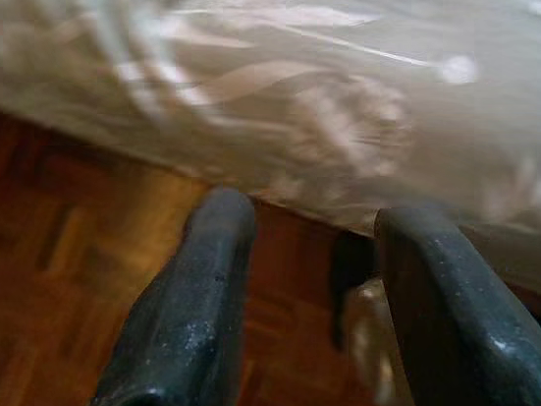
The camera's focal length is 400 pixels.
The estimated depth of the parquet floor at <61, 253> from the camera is 0.843 m.
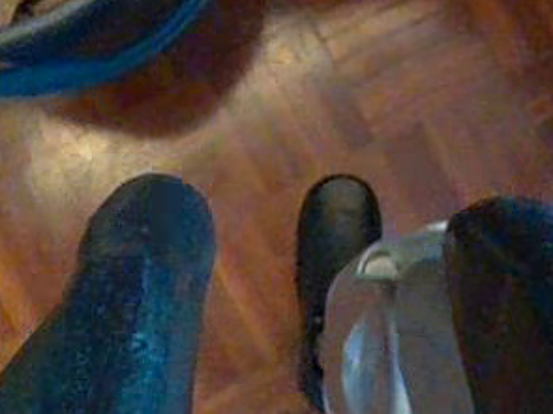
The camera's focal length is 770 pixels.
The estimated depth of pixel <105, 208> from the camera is 0.091 m.
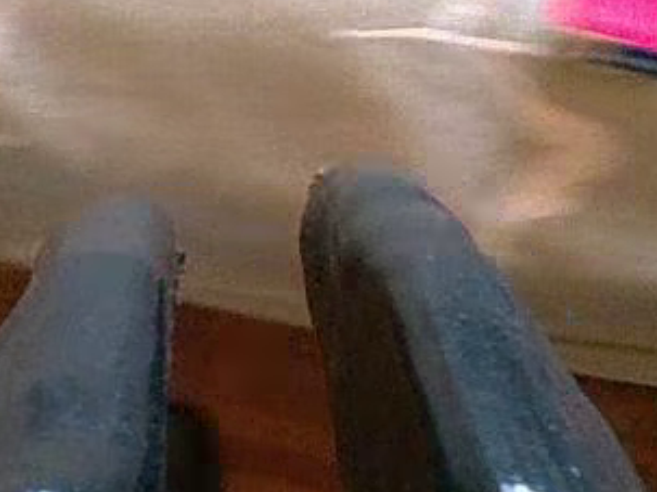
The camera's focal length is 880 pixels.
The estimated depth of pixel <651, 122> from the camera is 0.269 m.
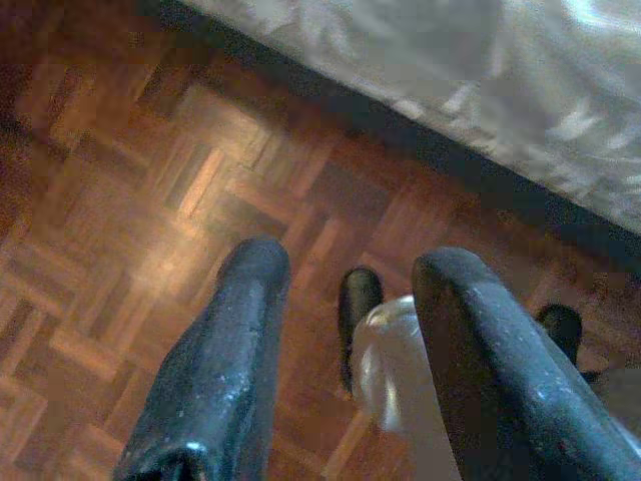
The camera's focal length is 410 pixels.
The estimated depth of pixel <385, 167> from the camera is 0.654 m.
